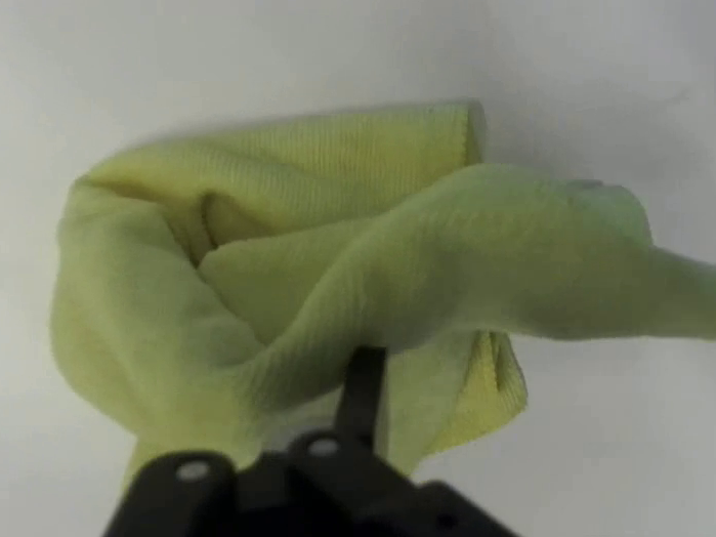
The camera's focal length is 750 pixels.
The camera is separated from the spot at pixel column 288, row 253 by 218 mm.
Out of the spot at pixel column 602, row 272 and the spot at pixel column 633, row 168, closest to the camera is the spot at pixel column 602, row 272.
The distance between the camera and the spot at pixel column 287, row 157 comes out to 239 mm.
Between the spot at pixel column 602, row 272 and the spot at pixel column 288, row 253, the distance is 88 mm.
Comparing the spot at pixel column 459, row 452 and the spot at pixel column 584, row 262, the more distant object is the spot at pixel column 459, row 452.
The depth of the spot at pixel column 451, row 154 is 234 mm.
